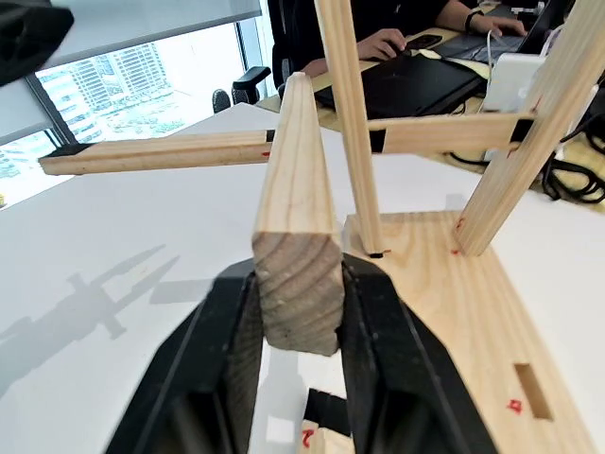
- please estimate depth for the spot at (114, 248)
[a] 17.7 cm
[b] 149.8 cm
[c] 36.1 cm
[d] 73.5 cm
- c
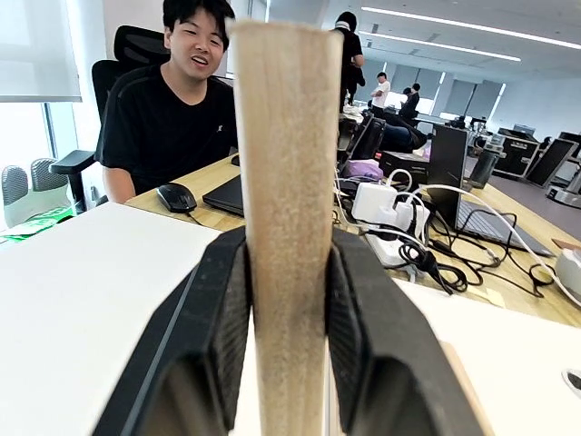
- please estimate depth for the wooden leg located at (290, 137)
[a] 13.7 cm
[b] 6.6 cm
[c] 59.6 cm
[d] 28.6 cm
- b
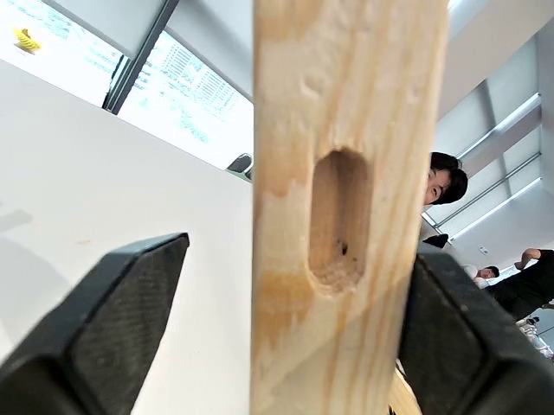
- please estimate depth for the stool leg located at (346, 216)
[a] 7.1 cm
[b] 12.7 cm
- a
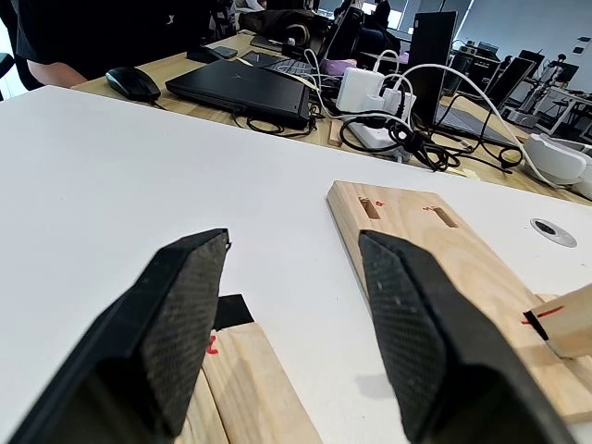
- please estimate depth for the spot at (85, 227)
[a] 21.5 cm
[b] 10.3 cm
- a
